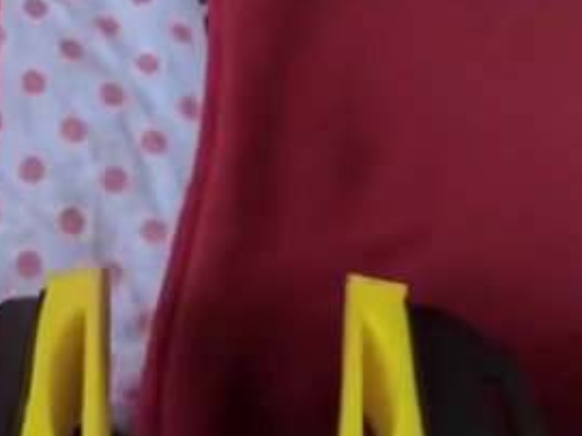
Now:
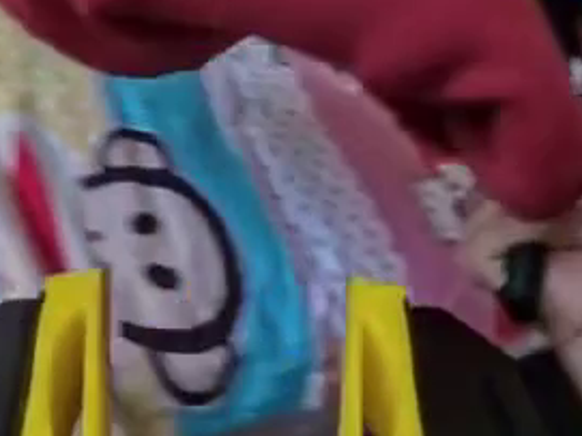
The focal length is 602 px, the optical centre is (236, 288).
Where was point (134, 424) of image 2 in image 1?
hidden
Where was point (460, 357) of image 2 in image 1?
on the gripper
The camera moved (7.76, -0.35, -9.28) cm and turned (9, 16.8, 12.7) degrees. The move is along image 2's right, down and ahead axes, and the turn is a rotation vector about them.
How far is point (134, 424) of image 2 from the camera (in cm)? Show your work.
Match in image 1: hidden, so can't triangulate
Depth ≈ 32.0 cm
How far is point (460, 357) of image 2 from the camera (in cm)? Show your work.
Match in image 1: it moves with the camera, so can't triangulate
Depth ≈ 9.8 cm
